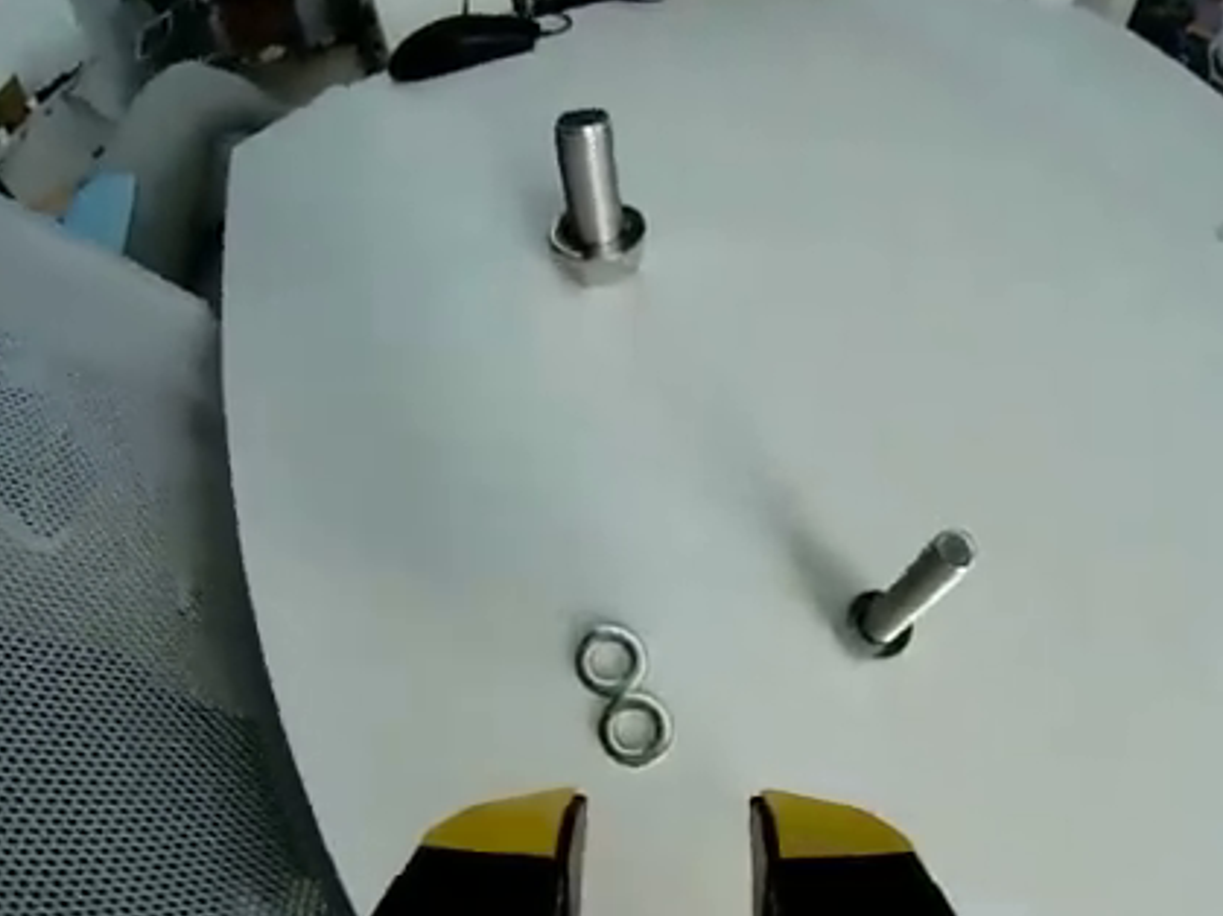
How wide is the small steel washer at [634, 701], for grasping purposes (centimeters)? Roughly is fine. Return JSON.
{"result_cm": 2}

